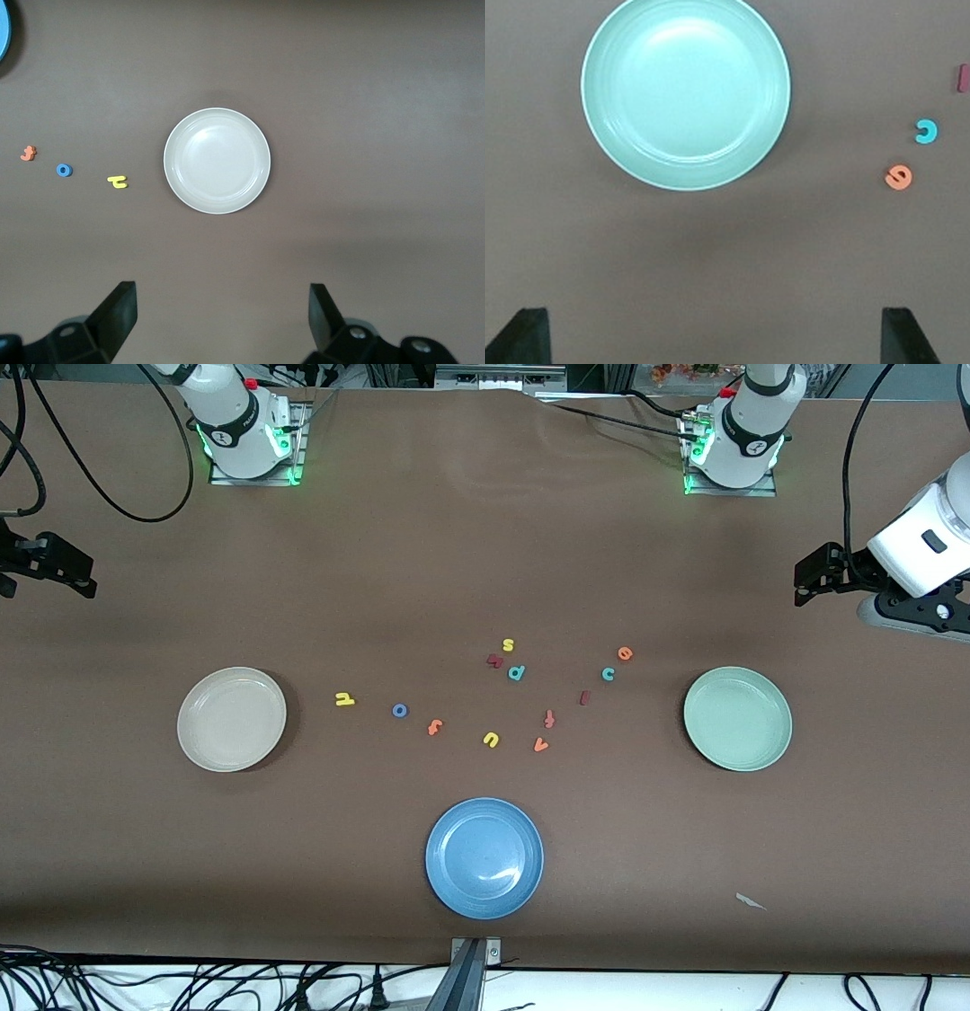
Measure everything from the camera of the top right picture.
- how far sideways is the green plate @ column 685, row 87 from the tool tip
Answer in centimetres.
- Left by 5.6 cm
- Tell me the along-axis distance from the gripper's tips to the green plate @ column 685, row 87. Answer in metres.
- 0.391 m
